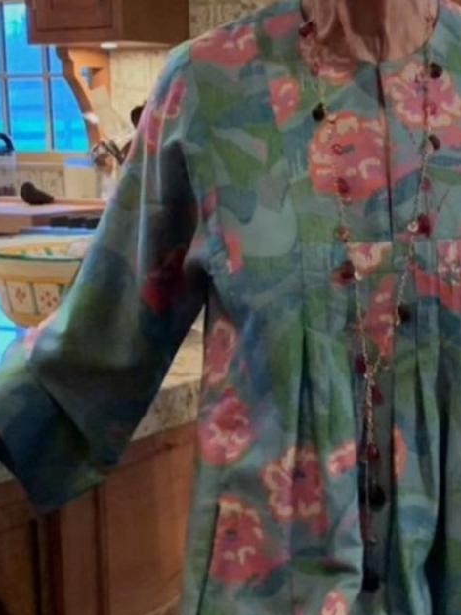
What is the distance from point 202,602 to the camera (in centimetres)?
99

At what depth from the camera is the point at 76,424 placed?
1.07m

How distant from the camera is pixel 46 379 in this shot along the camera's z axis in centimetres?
105

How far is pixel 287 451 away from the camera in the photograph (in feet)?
3.10

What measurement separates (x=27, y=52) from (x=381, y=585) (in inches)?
155

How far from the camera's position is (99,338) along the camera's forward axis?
1.04 meters

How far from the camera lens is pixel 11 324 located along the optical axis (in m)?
1.68

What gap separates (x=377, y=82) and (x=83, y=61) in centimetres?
313

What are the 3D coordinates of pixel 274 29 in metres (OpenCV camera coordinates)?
(0.04, -0.26, 1.00)

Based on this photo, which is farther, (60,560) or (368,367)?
(60,560)

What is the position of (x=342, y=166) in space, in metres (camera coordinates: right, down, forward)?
(0.10, -0.12, 0.96)

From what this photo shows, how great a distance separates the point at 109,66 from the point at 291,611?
3.31 m

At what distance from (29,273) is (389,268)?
1.82 feet

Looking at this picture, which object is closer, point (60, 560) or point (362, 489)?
point (362, 489)

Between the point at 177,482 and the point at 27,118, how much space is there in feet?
11.2

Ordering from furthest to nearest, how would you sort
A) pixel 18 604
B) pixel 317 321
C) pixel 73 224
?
pixel 73 224 > pixel 18 604 > pixel 317 321

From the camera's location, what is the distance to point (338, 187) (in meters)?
0.95

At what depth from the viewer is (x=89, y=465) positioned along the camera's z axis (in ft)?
3.57

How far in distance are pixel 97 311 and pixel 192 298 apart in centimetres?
9

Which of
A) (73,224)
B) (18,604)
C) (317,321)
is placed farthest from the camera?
(73,224)

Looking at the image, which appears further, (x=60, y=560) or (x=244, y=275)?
(x=60, y=560)

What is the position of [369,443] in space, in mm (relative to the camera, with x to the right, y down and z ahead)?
(120, 117, 951)

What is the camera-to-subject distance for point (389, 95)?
0.97 meters
